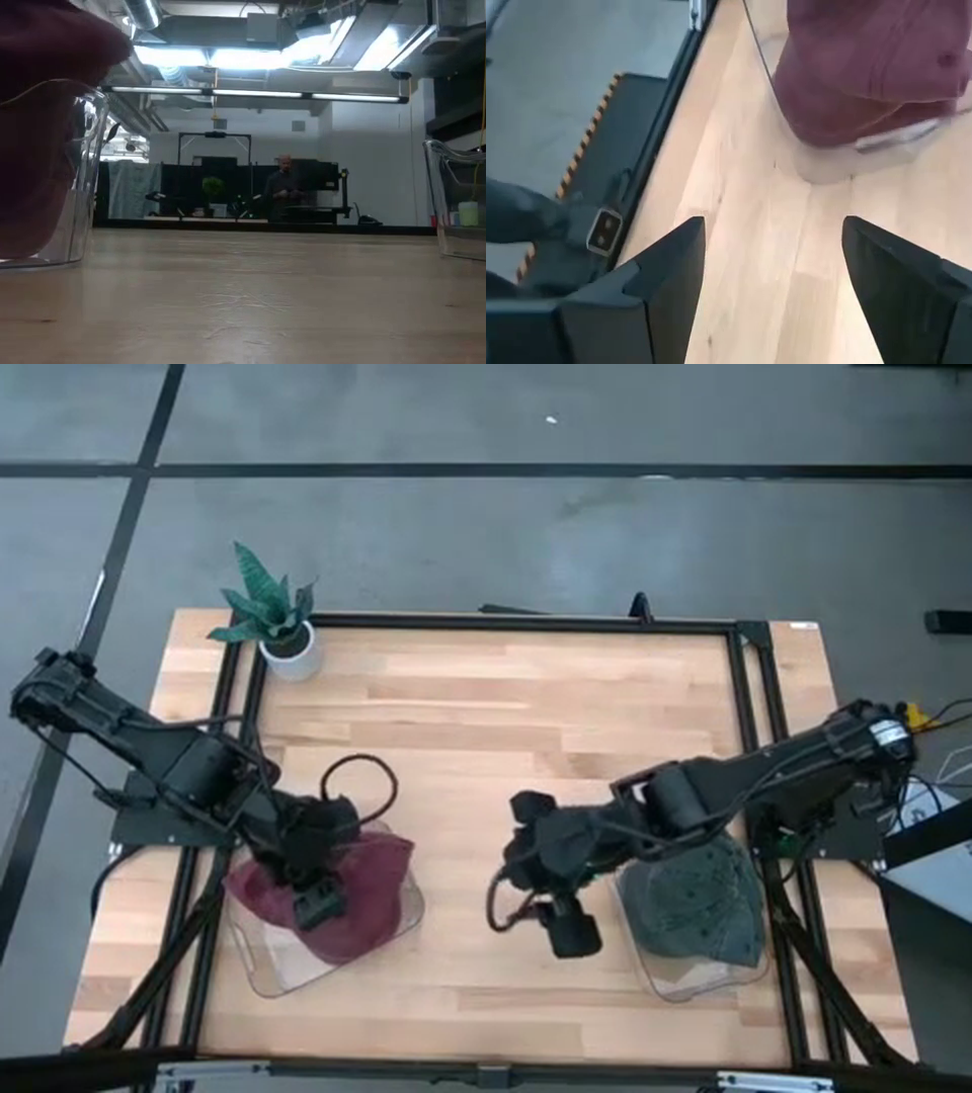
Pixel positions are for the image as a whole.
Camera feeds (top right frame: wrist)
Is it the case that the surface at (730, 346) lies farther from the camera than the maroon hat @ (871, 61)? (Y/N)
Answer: Y
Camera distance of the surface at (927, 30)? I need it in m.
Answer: It's 0.238m away.
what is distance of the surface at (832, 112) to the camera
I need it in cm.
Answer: Depth: 31.6cm.
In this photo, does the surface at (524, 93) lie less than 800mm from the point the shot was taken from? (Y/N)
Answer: N
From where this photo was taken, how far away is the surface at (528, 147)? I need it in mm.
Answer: Approximately 1763mm.
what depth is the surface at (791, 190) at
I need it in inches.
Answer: Roughly 14.7in from the viewpoint.
